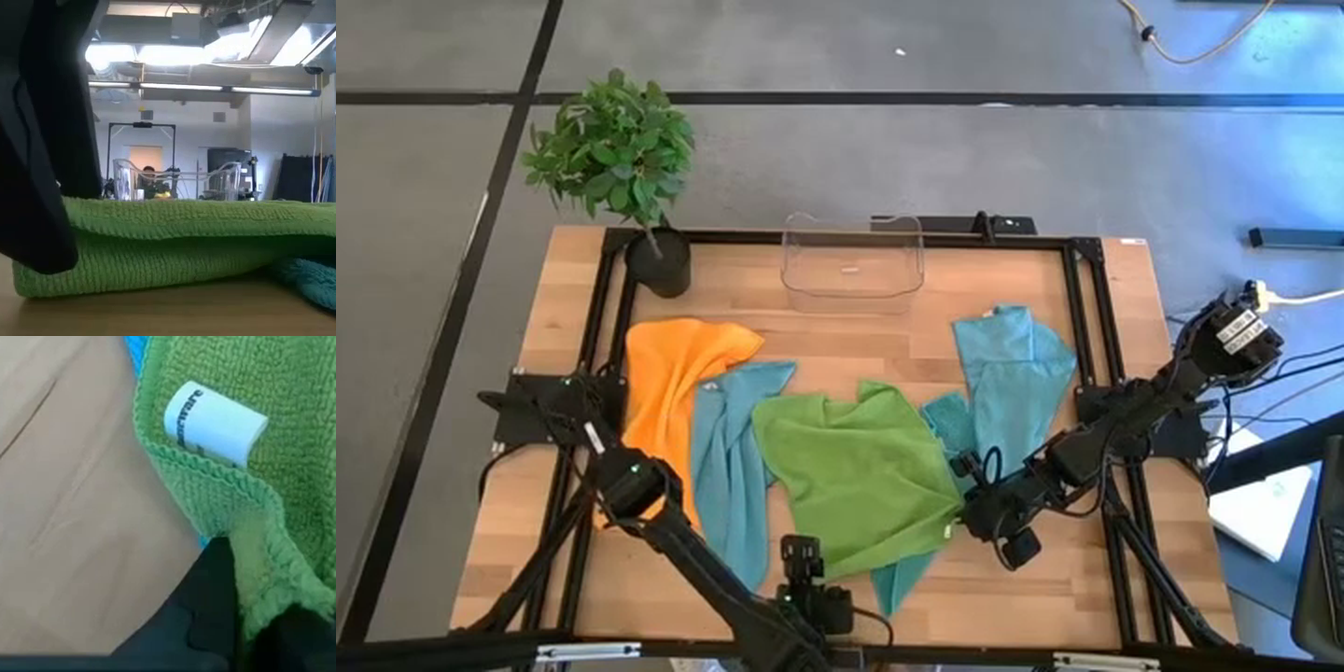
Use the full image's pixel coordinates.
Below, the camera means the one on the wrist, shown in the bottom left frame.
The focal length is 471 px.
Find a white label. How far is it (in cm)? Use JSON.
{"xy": [214, 421], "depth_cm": 11.0}
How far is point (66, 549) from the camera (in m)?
0.112
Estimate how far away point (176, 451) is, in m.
0.111
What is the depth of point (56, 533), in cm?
11.3
